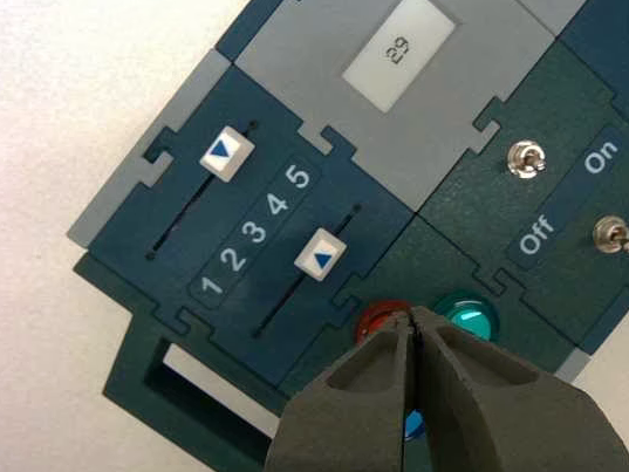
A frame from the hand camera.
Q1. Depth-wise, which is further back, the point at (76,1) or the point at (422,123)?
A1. point at (76,1)

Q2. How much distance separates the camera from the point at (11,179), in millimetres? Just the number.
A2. 311

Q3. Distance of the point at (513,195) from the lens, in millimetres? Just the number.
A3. 217

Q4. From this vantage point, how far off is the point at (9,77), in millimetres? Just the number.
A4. 306

